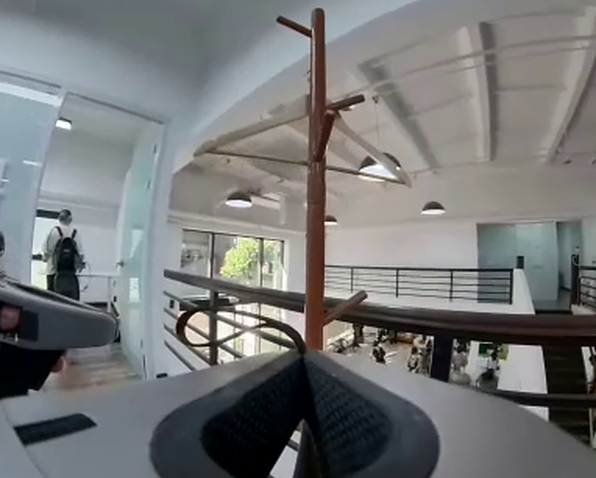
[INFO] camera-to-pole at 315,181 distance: 1.3 feet.
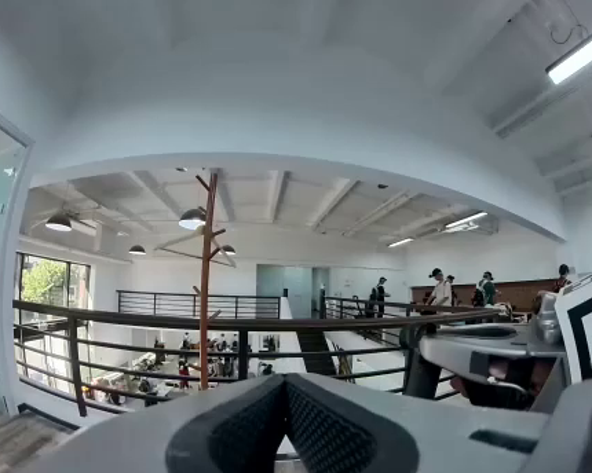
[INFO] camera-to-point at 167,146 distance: 4.7 feet.
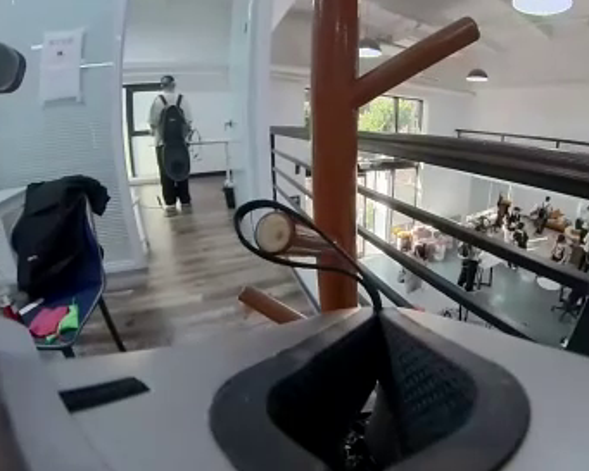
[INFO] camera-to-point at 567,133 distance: 10.2 feet.
